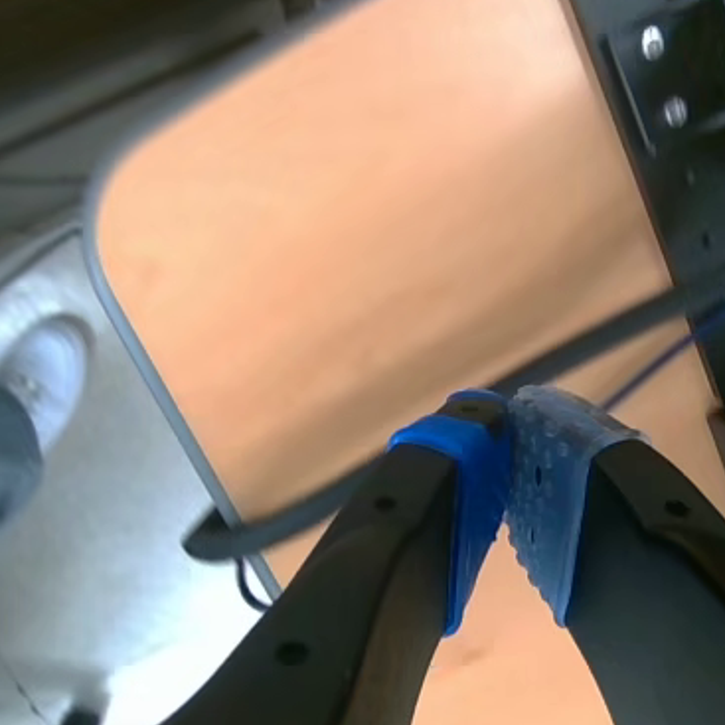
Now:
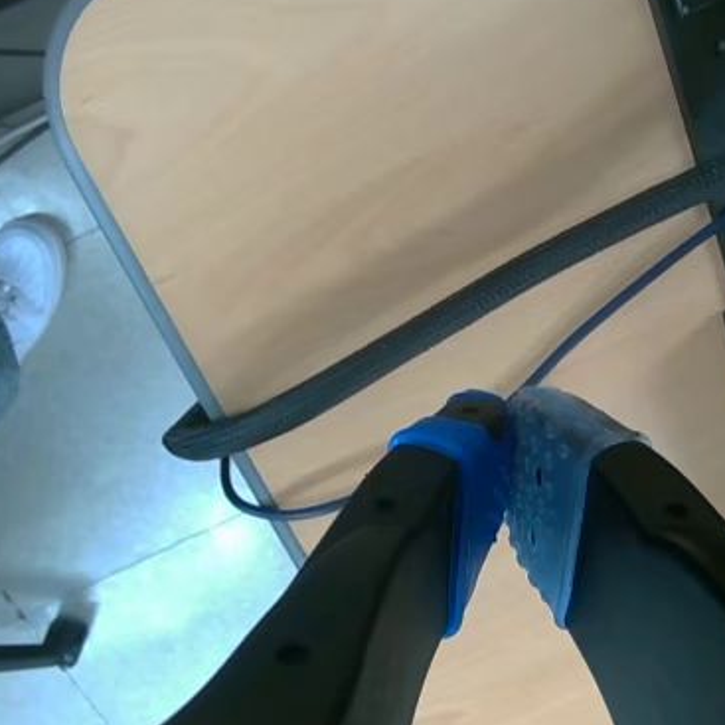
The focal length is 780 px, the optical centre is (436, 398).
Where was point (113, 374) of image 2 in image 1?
[130, 466]
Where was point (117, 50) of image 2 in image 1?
[147, 197]
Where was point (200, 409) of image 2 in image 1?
[217, 515]
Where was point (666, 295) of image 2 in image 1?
[651, 399]
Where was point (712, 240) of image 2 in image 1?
[692, 348]
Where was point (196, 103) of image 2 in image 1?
[217, 240]
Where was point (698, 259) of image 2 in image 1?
[680, 367]
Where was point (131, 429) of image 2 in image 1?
[147, 520]
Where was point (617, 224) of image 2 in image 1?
[600, 340]
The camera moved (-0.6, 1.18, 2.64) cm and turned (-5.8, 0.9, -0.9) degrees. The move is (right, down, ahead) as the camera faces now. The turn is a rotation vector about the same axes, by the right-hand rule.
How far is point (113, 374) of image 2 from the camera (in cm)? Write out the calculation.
In image 1: (130, 466)
Lens distortion: small
Without the rotation = (130, 466) rotated by (5.8, -0.9, 0.9) degrees = (116, 382)
Shift in y = 382 - 374 = 8 px, too small to triangulate
Depth by eye ≈ 107.6 cm
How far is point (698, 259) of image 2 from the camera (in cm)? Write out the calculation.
In image 1: (680, 367)
Lens distortion: small
Without the rotation = (680, 367) rotated by (5.8, -0.9, 0.9) degrees = (670, 291)
Shift in y = 291 - 259 = 32 px
Pixels from centre = 291 - 398 = -107 px
Depth = (focal length * move down - pixels from centre * move ahead) / shift = (780 * 1.18 - (-107) * 2.64) / 32 = (920.4 - (-282.48)) / 32 = 1202.88 / 32 = 37.6 cm
